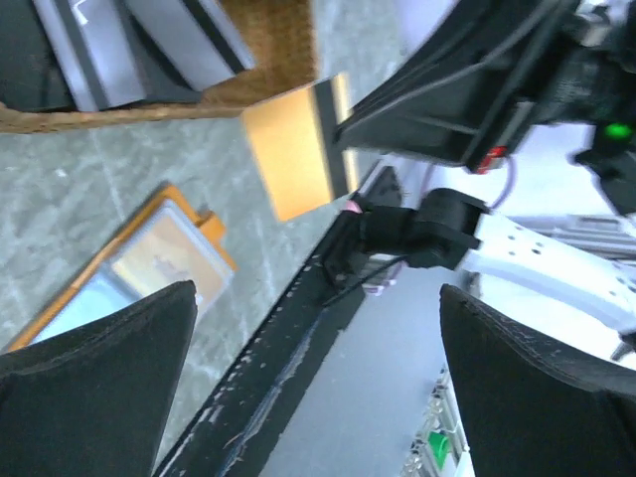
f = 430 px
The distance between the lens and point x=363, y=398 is 24 inches.
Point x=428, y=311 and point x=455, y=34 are 25 inches apart.
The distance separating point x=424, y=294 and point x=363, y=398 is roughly 9 inches.
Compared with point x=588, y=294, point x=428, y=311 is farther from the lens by 14 inches.
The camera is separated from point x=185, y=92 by 13 inches.
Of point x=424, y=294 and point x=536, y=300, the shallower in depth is point x=424, y=294.
